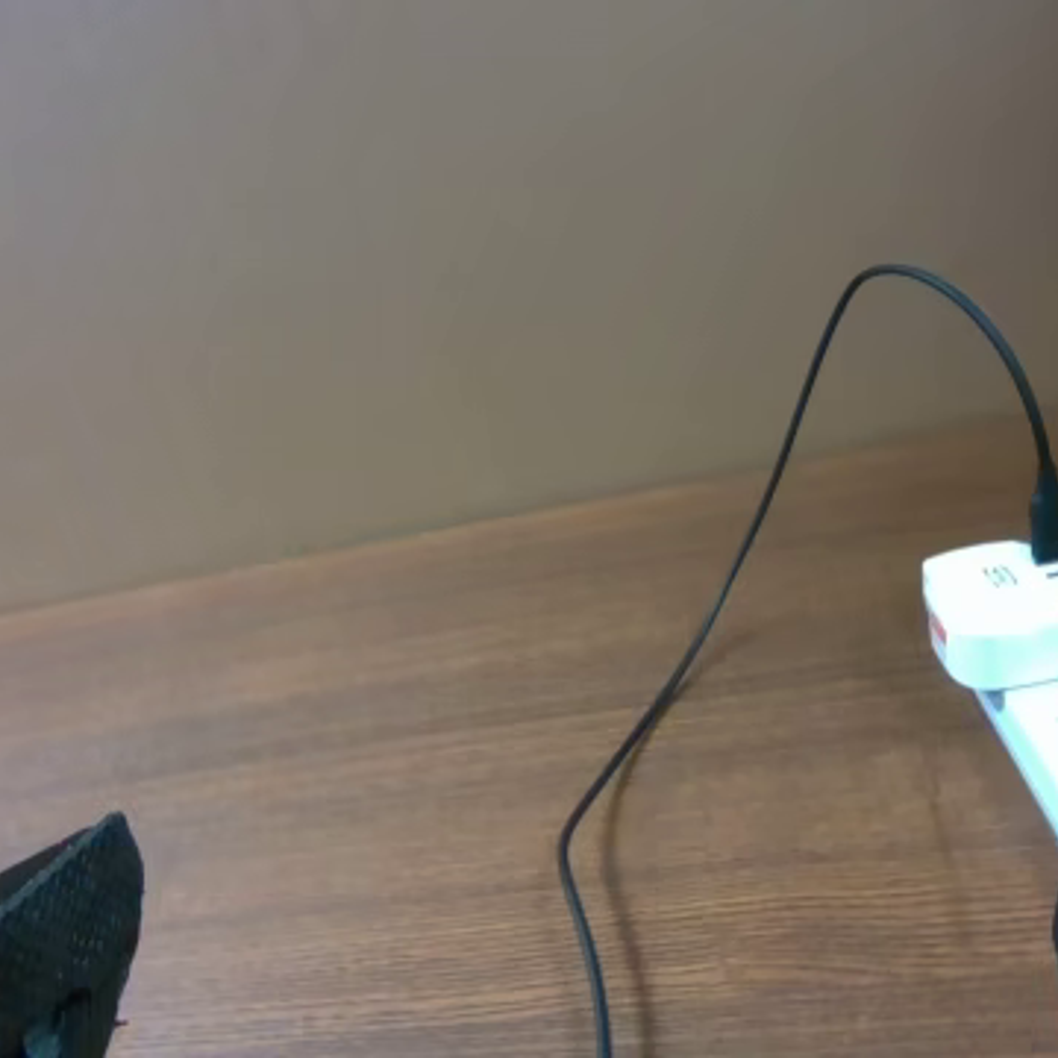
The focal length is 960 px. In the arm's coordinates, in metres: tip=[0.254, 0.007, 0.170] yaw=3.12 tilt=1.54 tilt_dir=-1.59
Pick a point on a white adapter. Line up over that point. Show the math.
White adapter: at (1030, 601)
Where the gripper would land: below the image
Offset right in the image ≈ 0.125 m
Offset up in the image ≈ 0.219 m
Image right, in the arm's axes = (cos(yaw), sin(yaw)) = (cos(3.12), sin(3.12)) = (-1.000, 0.022)
Image up, in the arm's axes = (-sin(yaw), cos(yaw)) = (-0.022, -1.000)
Move = offset right * image right + offset up * image up = 0.125 * (-1.000, 0.022) + 0.219 * (-0.022, -1.000) = (-0.130, -0.216) m
New position = tip + move = (0.254, 0.007) + (-0.130, -0.216) = (0.124, -0.209) m
Length of the move = sqrt((-0.130)^2 + (-0.216)^2) = 0.252 m
Lined up already (within 0.02 m)? 0.252 >= 0.02, so no
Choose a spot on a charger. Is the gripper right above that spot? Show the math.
Charger: at (680, 662)
Where the gripper would land: below the image
Offset right in the image ≈ -0.004 m
Offset up in the image ≈ 0.304 m
Image right, in the arm's axes = (cos(yaw), sin(yaw)) = (cos(3.12), sin(3.12)) = (-1.000, 0.022)
Image up, in the arm's axes = (-sin(yaw), cos(yaw)) = (-0.022, -1.000)
Move = offset right * image right + offset up * image up = -0.004 * (-1.000, 0.022) + 0.304 * (-0.022, -1.000) = (-0.003, -0.304) m
New position = tip + move = (0.254, 0.007) + (-0.003, -0.304) = (0.251, -0.297) m
Length of the move = sqrt((-0.003)^2 + (-0.304)^2) = 0.304 m
Lined up (within 0.02 m)? 0.304 >= 0.02, so no
